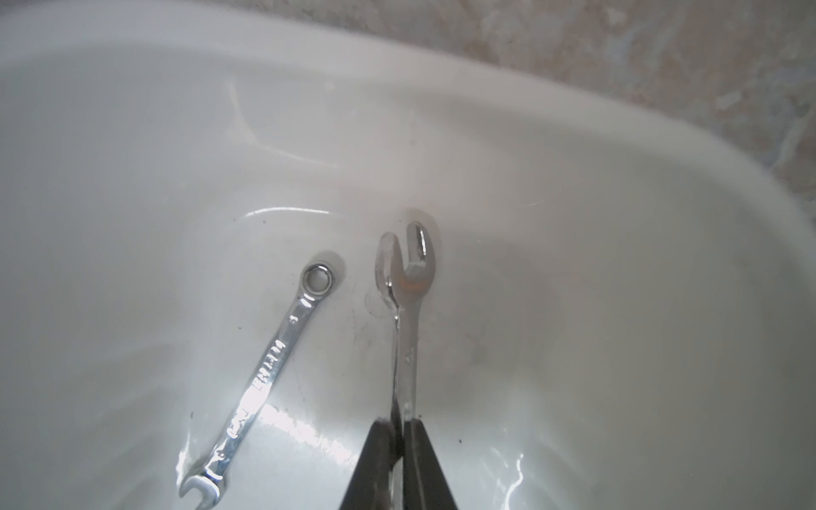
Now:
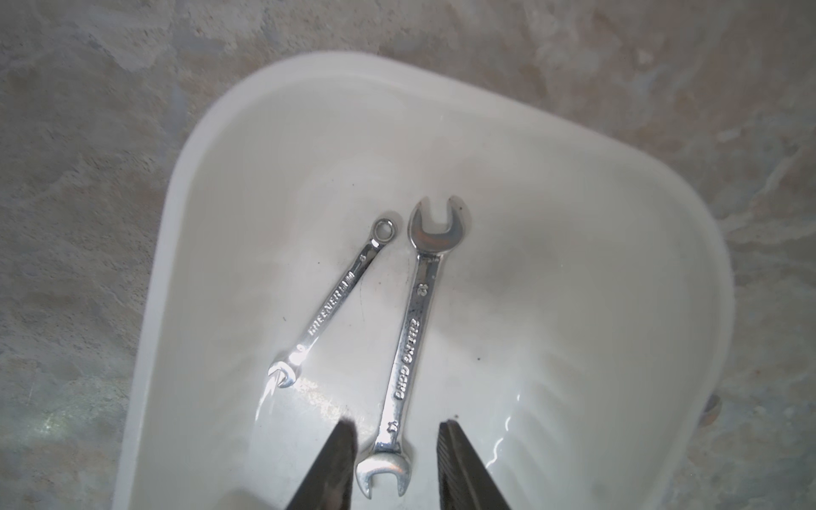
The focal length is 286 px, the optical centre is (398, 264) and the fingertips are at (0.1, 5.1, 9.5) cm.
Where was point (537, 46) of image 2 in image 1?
[482, 15]
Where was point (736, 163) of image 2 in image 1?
[743, 132]
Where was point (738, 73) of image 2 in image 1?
[728, 24]
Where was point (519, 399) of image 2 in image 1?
[522, 473]
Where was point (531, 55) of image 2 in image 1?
[475, 27]
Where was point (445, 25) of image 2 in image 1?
[360, 1]
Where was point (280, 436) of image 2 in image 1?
out of view
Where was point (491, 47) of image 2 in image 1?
[423, 23]
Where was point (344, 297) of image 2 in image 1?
[276, 375]
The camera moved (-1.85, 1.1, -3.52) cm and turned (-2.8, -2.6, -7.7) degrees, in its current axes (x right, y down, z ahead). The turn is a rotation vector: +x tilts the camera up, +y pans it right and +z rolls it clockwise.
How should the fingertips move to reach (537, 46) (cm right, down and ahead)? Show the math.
In image 1: (482, 15)
Lens distortion: small
Without the rotation = (482, 15) rotated by (2.8, 2.6, 7.7) degrees = (536, 0)
Disparity in y = 0 − 46 = -46 px
Pixels from centre = 0 − 264 = -264 px
Depth = (focal length × move down − pixels from centre × move ahead) ÷ disparity = (286 × 1.1 − (-264) × (-3.52)) ÷ (-46) = (314.6 − 929.28) ÷ (-46) = -614.68 ÷ (-46) = 13.4 cm
Right of the camera ≈ 6.5 cm
Down from the camera ≈ -9.6 cm
Offset = (right, down, depth) − fingertips = (6.5, -9.6, 13.4) − (0.1, 5.1, 9.5) = (6.4, -14.7, 3.9) cm
Between the fingers? no
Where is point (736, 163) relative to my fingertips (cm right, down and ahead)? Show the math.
In image 1: (743, 132)
Lens distortion: small
Without the rotation = (743, 132) rotated by (2.8, 2.6, 7.7) degrees = (802, 159)
Disparity in x = 802 − 736 = 66 px
Pixels from centre = 802 − 398 = 404 px
Depth = (focal length × move right − pixels from centre × move ahead) ÷ disparity = (286 × (-1.85) − 404 × (-3.52)) ÷ 66 = (-529.1 − (-1422.08)) ÷ 66 = 892.98 ÷ 66 = 13.5 cm
Right of the camera ≈ 16.0 cm
Down from the camera ≈ -4.5 cm
Offset = (right, down, depth) − fingertips = (16.0, -4.5, 13.5) − (0.1, 5.1, 9.5) = (15.9, -9.6, 4.0) cm
Between the fingers? no
